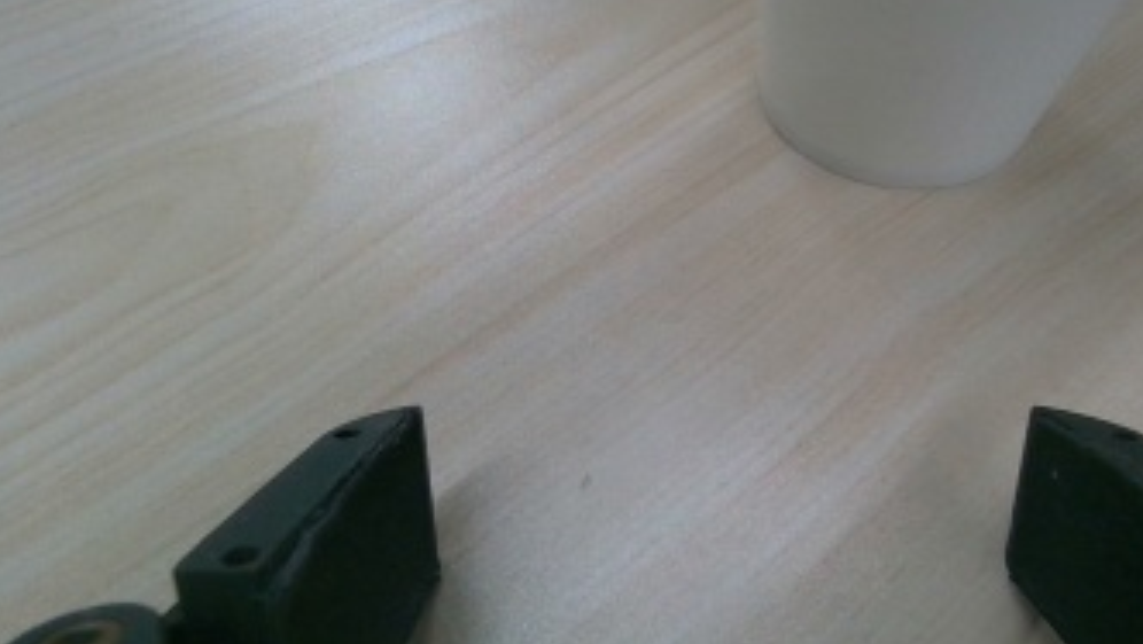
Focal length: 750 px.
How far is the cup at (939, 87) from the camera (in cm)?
12.7
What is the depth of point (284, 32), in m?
0.158
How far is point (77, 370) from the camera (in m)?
0.120
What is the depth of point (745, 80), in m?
0.152
